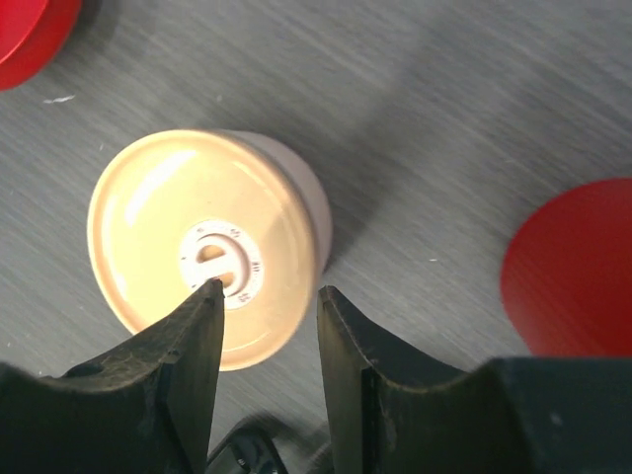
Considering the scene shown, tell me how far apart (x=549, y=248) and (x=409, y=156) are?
8.3 cm

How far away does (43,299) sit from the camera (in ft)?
1.002

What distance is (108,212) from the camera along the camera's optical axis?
195mm

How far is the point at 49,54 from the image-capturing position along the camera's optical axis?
214 millimetres

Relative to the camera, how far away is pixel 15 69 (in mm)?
207

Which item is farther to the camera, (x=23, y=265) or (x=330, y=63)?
(x=23, y=265)

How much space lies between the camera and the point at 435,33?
0.222 meters

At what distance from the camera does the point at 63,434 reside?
0.041 metres

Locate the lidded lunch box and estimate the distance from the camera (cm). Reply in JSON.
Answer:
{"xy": [160, 212], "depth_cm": 19.3}

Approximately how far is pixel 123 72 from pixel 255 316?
17.5 cm

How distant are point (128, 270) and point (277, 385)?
0.447 feet

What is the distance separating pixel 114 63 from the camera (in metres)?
0.253

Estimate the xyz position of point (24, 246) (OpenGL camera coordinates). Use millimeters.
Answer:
(-217, -7, -297)

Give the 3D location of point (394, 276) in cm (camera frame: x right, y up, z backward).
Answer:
(4.5, -2.3, -25.6)

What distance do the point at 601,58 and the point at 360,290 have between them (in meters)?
0.166

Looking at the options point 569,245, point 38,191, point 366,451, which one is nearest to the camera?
point 366,451

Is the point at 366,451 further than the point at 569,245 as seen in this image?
No

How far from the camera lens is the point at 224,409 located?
300 mm
